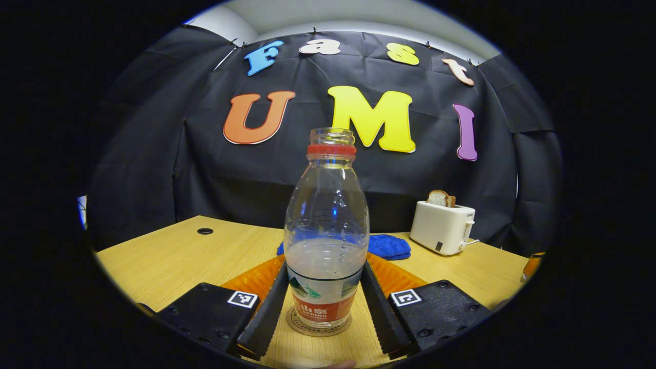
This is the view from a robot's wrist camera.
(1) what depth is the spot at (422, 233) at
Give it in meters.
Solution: approx. 0.429 meters
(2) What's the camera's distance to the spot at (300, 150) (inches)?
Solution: approx. 20.1 inches
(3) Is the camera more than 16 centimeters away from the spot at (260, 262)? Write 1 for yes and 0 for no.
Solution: 1
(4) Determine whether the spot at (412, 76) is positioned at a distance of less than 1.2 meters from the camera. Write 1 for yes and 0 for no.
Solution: 1
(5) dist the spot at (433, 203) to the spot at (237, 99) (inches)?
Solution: approx. 34.2 inches
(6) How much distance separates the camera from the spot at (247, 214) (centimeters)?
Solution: approx. 51.9 centimeters
